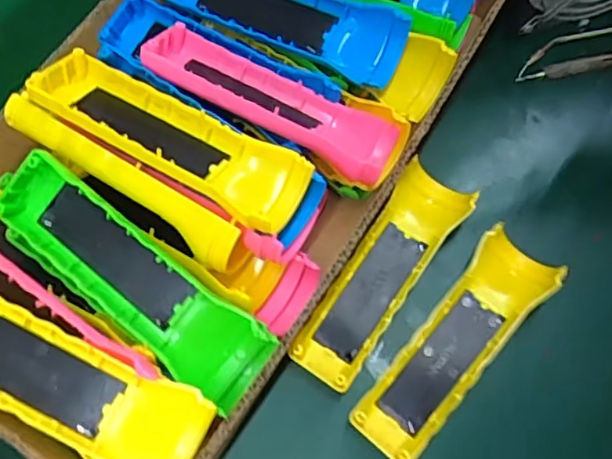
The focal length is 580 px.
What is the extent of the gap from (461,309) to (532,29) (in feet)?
0.71

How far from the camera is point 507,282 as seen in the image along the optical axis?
367 millimetres

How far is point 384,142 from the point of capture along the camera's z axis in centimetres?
35.4

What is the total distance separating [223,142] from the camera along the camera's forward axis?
32.2 centimetres

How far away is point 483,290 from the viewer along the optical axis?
365 millimetres

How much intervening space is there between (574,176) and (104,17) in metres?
0.34

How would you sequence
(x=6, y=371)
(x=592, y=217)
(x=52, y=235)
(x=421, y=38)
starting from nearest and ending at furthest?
(x=6, y=371), (x=52, y=235), (x=421, y=38), (x=592, y=217)

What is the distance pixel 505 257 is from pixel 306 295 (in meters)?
0.13

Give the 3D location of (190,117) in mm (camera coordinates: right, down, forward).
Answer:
(-64, -63, 325)

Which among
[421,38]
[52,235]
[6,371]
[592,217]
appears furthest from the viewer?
[592,217]

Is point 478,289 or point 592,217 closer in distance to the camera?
point 478,289

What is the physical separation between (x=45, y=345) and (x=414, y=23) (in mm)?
277

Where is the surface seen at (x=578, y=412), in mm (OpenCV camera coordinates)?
(161, 108, 343)

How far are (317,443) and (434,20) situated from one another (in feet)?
0.87

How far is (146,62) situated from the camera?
0.34m

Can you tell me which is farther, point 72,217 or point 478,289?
point 478,289

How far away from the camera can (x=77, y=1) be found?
53.8cm

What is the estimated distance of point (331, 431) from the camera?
0.35 metres

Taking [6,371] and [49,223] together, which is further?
[49,223]

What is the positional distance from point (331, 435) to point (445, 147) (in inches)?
8.49

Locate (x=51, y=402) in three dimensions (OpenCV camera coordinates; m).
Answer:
(-0.124, 0.084, 0.283)

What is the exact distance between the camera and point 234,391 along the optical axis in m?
0.32

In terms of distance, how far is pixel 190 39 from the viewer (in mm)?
361
